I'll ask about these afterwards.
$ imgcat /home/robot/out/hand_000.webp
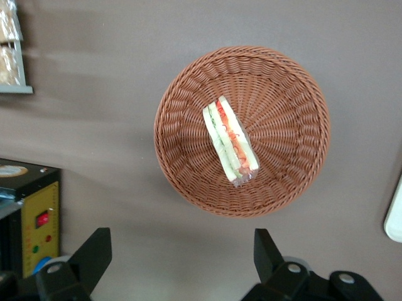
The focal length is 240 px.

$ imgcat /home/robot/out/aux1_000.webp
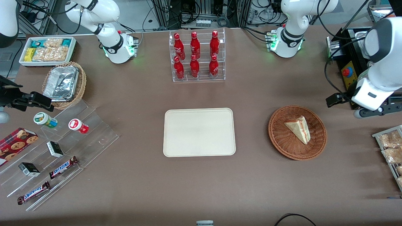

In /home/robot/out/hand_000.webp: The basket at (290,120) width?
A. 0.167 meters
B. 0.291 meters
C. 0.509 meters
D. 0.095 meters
B
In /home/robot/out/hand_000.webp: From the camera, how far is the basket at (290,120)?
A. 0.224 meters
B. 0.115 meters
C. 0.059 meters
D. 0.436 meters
D
